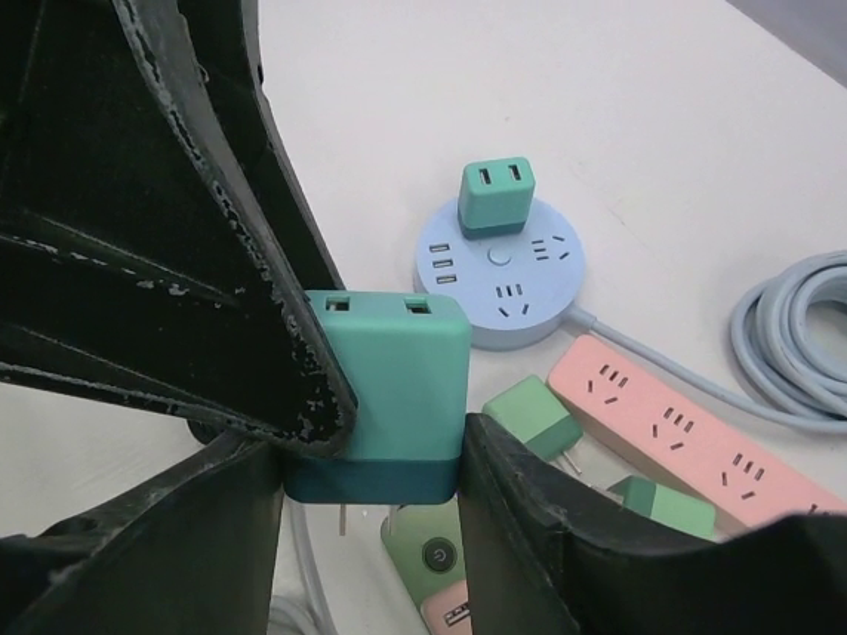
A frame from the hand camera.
tool tip to the teal plug at (495,199): 23.2 cm
the round blue socket hub at (514,284) left/right from fingers: right by 8.5 cm
the round blue socket hub at (514,284) forward separation from the gripper tips along the tool axis: 18.3 cm
